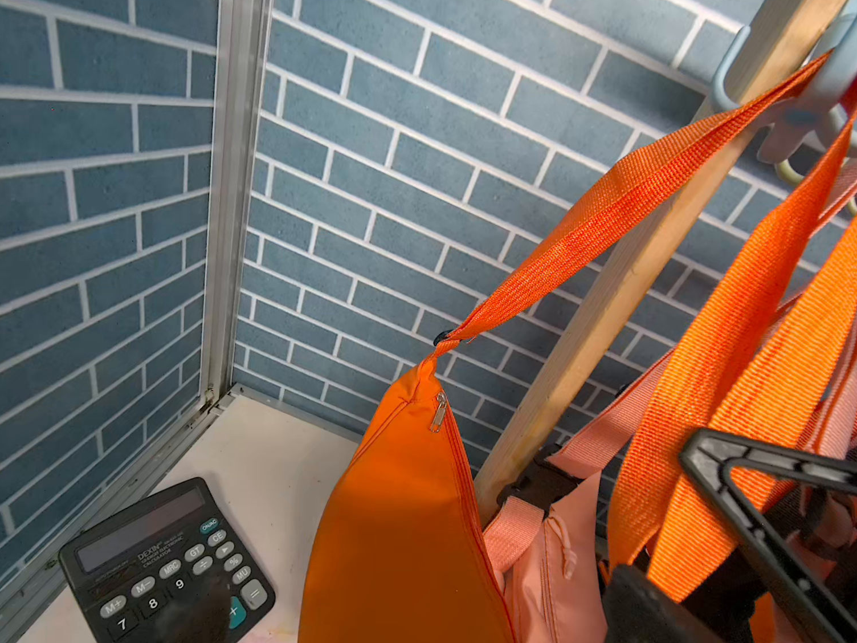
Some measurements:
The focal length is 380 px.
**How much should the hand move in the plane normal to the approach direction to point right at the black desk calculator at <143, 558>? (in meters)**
left 0.242 meters, down 0.215 meters

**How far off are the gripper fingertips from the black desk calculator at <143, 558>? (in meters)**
~0.363 meters

